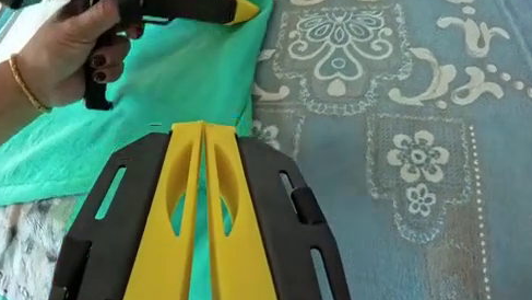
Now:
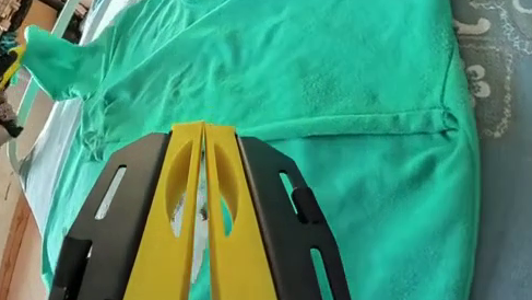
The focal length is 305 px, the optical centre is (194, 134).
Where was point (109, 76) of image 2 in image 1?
out of view
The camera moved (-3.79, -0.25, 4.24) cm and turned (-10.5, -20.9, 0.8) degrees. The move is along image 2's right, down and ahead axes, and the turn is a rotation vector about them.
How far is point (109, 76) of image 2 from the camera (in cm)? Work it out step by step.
Same point in image 1: out of view, so can't triangulate
Depth by eye ~ 54.0 cm
